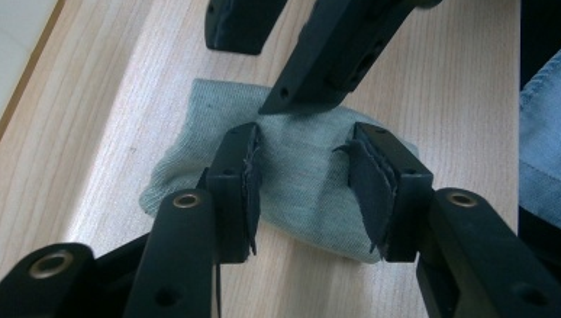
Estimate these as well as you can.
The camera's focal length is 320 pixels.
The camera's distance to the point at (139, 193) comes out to 12.9 centimetres.
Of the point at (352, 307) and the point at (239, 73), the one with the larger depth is the point at (239, 73).
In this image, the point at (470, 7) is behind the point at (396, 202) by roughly 7.7 centimetres.
